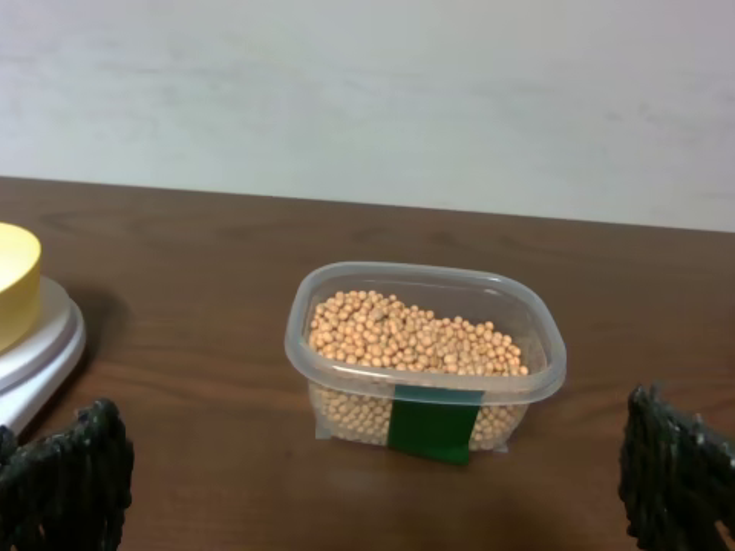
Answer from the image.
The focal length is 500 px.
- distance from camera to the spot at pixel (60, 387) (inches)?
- approx. 12.9 inches
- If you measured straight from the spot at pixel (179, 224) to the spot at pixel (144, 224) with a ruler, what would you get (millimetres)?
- approx. 37 millimetres
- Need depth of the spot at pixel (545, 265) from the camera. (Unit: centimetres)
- approx. 49.9 centimetres
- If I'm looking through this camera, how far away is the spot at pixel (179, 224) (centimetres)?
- approx. 54.0 centimetres
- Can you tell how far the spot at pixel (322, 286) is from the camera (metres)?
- approx. 0.324 metres
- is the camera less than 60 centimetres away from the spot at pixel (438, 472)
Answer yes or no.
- yes
